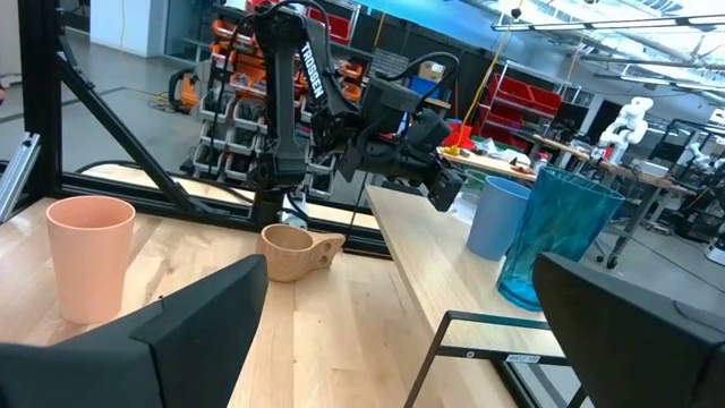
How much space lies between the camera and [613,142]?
3.226m

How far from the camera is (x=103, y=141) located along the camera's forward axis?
280.0cm

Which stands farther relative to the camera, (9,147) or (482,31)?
(482,31)

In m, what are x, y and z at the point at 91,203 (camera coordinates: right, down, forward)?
(-0.307, -0.003, 0.408)

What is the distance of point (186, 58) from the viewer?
17.555 feet

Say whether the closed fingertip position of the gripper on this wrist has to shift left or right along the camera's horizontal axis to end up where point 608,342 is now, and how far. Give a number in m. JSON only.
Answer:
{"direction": "right", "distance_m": 0.042}

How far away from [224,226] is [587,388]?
0.672 metres

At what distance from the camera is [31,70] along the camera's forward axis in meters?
0.529

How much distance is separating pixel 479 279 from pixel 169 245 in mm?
476

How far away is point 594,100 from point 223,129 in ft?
16.600

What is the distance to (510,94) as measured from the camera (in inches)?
185.05

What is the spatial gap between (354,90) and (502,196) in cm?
188.1

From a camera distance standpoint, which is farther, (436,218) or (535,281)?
(436,218)

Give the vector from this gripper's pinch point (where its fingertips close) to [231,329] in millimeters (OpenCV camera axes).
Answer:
(-41, 10, -25)

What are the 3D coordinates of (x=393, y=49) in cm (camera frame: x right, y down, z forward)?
(37.1, -195.8, 456.0)

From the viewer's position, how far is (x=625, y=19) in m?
4.599

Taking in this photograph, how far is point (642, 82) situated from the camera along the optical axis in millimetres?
4944

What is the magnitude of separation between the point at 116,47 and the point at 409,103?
6008mm

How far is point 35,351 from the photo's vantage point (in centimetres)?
4.1

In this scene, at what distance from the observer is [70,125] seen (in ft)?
9.415

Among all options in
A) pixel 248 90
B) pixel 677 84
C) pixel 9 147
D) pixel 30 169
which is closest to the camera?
pixel 30 169

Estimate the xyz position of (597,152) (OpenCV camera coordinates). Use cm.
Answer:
(210.5, -48.3, 327.2)

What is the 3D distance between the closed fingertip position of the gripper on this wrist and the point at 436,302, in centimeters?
30.3

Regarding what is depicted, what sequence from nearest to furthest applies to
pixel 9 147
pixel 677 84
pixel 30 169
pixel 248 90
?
pixel 30 169, pixel 248 90, pixel 9 147, pixel 677 84

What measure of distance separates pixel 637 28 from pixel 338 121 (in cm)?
583.5

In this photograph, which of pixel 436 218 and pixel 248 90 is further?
pixel 248 90

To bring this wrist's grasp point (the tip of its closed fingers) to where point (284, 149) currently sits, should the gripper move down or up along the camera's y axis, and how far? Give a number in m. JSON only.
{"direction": "up", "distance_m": 0.117}
